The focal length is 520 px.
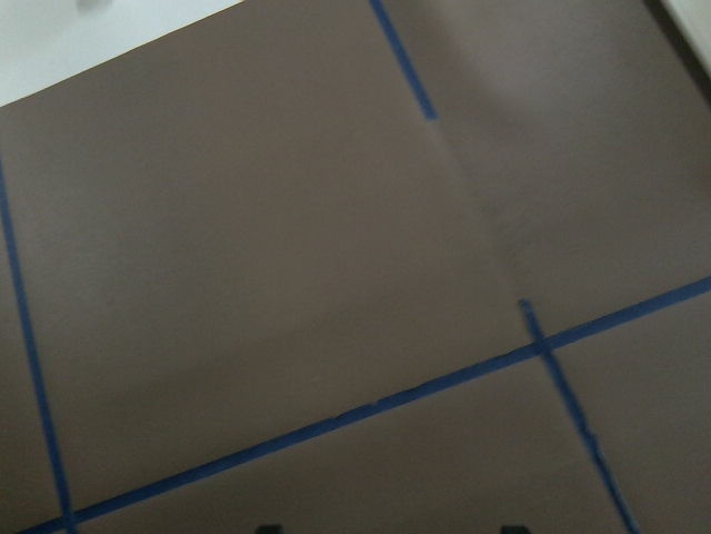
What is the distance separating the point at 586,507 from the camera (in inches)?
13.96

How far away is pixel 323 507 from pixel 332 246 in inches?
7.80

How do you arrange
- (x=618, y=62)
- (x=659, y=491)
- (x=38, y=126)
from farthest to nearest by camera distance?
(x=38, y=126) > (x=618, y=62) > (x=659, y=491)

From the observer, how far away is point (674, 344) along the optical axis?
1.201 feet

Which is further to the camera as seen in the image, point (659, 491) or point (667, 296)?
point (667, 296)

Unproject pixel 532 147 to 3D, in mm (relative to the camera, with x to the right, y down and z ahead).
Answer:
(140, -97, 411)

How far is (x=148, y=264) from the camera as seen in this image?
0.441m

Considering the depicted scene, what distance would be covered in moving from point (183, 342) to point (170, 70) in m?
0.251

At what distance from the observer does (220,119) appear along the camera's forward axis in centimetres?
45.9

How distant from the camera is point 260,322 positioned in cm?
41.6

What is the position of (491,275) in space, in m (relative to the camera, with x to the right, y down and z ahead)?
(0.104, 0.004, 0.396)

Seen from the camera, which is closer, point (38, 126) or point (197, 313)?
point (197, 313)

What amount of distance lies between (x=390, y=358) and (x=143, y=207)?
0.252 m

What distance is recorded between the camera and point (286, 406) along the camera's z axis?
39.9cm

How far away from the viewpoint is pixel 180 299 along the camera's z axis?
16.95 inches

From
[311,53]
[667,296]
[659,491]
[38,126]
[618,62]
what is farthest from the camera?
[38,126]

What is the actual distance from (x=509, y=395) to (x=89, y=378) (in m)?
0.338

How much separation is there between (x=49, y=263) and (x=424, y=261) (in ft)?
1.081

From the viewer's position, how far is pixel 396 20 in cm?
45.1

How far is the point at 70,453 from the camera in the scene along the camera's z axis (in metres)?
0.419

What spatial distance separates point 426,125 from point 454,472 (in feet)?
0.890

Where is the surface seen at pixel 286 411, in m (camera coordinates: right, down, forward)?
(-0.054, 0.109, 0.399)
